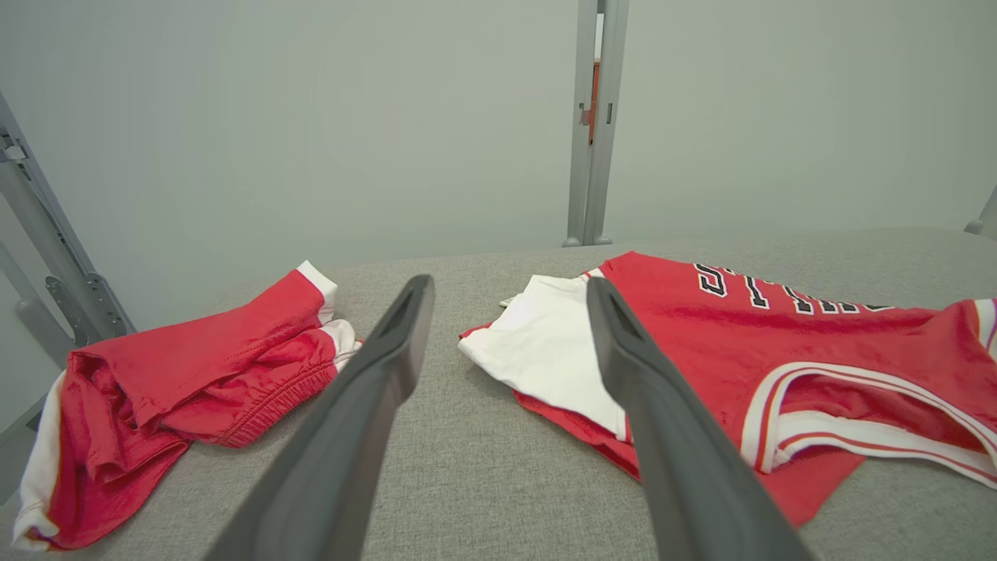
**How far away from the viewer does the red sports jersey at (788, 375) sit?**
0.234 m

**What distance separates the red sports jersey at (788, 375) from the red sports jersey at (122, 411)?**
0.444 m

